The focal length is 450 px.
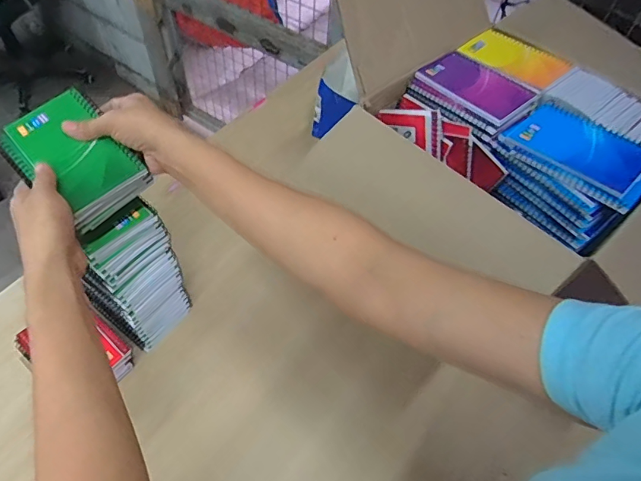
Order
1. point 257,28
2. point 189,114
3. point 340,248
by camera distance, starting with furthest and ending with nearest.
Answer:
point 189,114, point 257,28, point 340,248

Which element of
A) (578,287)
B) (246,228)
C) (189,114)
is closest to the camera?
(246,228)

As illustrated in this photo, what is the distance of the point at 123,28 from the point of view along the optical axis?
2.403 meters

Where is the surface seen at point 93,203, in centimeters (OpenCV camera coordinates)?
(-21.9, -3.5, 41.2)

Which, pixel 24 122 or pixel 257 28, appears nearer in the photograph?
pixel 24 122

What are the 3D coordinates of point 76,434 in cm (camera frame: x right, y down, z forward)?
(-15.6, 12.4, 27.2)

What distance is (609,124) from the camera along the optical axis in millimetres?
644

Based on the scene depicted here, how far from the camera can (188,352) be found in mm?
659

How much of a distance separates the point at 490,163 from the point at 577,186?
0.100 meters

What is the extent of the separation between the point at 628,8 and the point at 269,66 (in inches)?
48.14

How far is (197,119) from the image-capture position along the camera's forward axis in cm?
248.8

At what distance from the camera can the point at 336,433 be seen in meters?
0.616

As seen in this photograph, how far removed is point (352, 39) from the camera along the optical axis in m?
0.532

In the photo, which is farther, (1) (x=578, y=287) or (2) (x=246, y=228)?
(1) (x=578, y=287)

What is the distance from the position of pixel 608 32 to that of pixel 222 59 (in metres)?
1.649

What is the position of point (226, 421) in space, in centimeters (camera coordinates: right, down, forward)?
(-13.4, 25.6, 61.8)

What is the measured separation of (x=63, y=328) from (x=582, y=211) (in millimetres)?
539

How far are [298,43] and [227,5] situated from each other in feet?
1.264

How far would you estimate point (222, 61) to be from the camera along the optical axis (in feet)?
6.730

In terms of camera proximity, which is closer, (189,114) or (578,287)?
(578,287)

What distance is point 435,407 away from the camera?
0.610m

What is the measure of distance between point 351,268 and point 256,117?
69.7 cm

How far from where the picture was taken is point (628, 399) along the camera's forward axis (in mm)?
233
